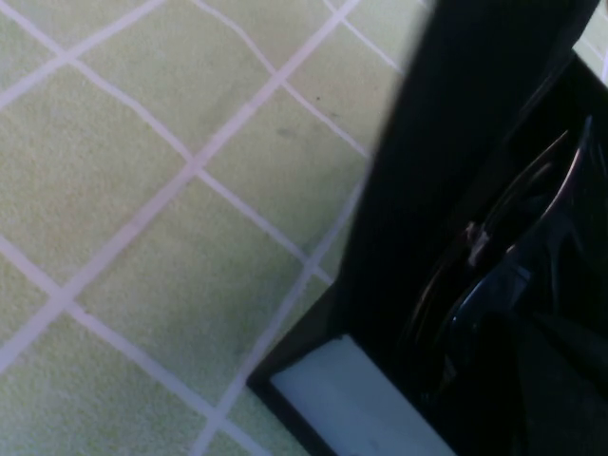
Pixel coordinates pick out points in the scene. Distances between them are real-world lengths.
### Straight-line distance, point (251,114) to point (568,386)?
I'd say 108 millimeters.

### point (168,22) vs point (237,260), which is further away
Point (168,22) is farther.

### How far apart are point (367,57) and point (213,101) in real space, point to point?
I get 70 millimeters.

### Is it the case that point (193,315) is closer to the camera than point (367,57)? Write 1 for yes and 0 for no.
1

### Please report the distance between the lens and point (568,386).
About 88 millimeters from the camera.

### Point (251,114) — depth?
It's roughly 161 millimeters from the lens.

